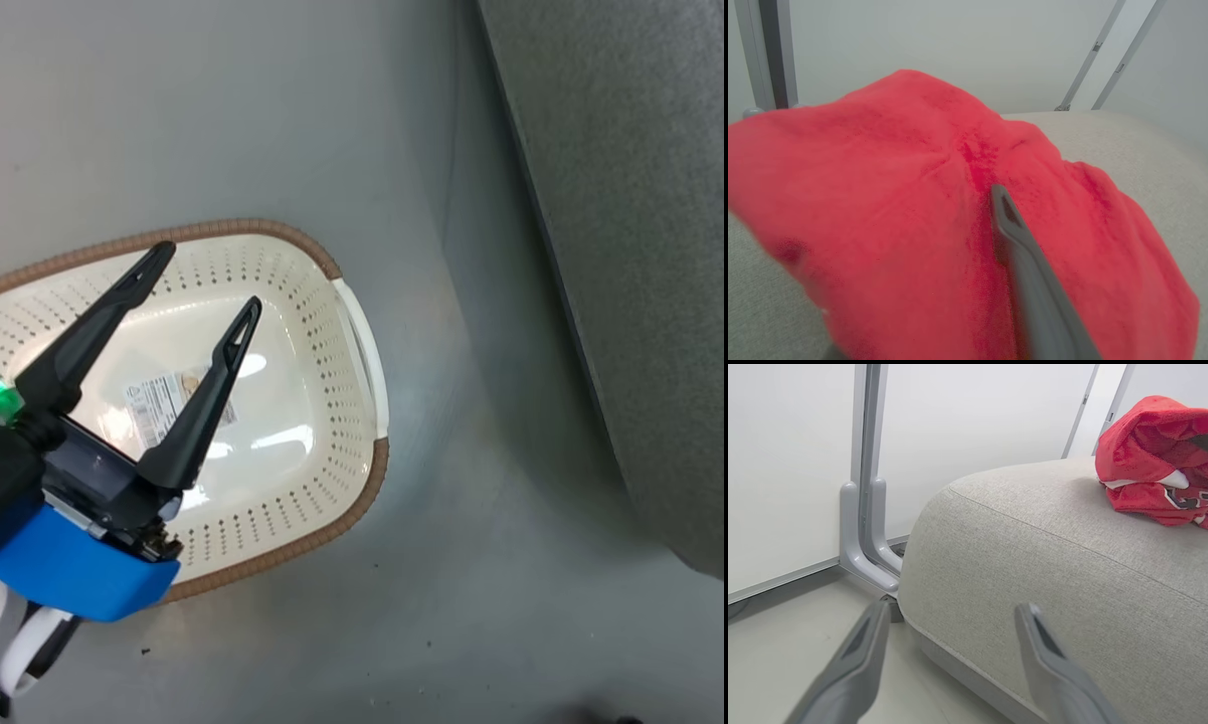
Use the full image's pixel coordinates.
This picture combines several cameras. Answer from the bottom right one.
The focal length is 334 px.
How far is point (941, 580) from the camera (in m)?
0.45
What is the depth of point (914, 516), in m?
0.86
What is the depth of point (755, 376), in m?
0.44
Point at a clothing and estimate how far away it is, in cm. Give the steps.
Position in the image: (1161, 455)
Edges: (1167, 525), (1197, 407)
Span in pixels = √((1197 - 1167)² + (525 - 407)²) = 122 px
Real span ≈ 12.9 cm
Distance = focal length × real span / span in pixels = 334 × 12.9 / 122 = 35.3 cm
